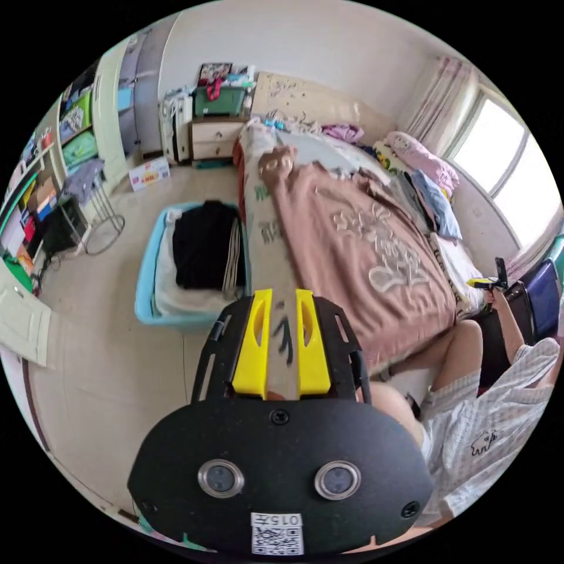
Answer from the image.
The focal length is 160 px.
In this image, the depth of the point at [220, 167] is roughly 146.7 cm.
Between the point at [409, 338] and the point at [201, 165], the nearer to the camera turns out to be the point at [409, 338].
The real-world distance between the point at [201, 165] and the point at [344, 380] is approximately 210.9 cm.
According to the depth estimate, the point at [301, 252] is 36.2 cm from the camera.
